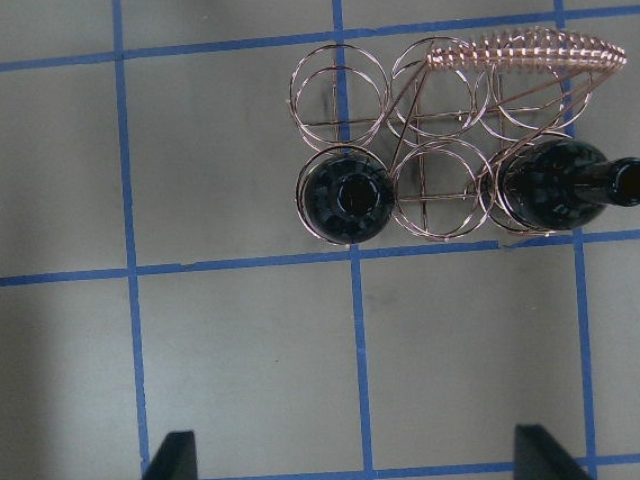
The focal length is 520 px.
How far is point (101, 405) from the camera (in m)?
0.573
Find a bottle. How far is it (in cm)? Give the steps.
Position in the image: (556, 186)
Edges: (565, 139), (588, 221)
Size in pixels = sqrt((588 - 565)**2 + (221 - 139)**2) = 85 px
Real size ~ 6.6 cm
Distance = focal length * real size / size in pixels = 520 * 6.6 / 85 = 40.4 cm
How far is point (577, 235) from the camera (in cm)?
55.1
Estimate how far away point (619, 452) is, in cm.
55.0
